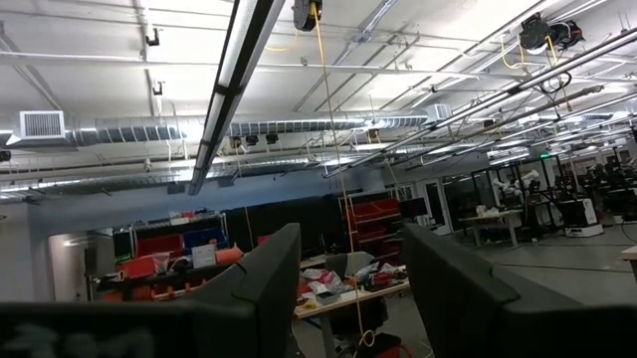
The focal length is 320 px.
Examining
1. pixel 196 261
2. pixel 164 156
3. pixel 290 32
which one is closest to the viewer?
pixel 196 261

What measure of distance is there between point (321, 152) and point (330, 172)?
43.1 centimetres

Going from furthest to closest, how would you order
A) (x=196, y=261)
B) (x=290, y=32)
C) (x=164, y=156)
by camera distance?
(x=164, y=156), (x=290, y=32), (x=196, y=261)

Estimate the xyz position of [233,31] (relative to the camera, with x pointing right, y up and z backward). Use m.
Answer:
(-0.415, 0.718, -1.533)

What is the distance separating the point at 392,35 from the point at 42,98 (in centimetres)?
357.6

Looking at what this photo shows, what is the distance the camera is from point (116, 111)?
3.63 metres

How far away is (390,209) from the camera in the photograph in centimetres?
518.9

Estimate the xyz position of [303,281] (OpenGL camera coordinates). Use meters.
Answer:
(-0.145, -0.878, -2.786)

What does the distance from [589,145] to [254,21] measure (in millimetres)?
6231

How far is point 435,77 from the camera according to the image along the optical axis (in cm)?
431.1

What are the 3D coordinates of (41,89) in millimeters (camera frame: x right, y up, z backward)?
(-2591, 856, -2955)

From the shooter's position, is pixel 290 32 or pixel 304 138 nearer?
pixel 290 32

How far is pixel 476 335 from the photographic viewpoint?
2.51 inches

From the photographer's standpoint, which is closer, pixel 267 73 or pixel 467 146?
pixel 267 73

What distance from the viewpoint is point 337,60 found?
11.780 ft

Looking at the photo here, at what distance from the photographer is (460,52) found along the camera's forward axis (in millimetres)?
3882

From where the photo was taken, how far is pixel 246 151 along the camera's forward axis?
16.757 ft

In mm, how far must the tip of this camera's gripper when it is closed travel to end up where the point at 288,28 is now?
3103

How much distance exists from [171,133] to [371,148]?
10.658 ft

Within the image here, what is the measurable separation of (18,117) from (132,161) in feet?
4.97

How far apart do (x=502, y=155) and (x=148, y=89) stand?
19.347 ft

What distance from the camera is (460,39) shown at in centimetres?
363.1

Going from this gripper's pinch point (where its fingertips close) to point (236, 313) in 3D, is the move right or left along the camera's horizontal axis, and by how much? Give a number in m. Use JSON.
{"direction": "left", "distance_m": 0.024}

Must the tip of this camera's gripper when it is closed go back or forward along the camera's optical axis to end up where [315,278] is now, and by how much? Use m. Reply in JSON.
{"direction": "forward", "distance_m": 2.651}

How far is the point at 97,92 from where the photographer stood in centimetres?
323.1

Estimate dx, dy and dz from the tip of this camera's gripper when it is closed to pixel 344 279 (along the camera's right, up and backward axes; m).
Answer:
(0.208, -0.844, -2.685)

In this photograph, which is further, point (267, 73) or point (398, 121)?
point (398, 121)
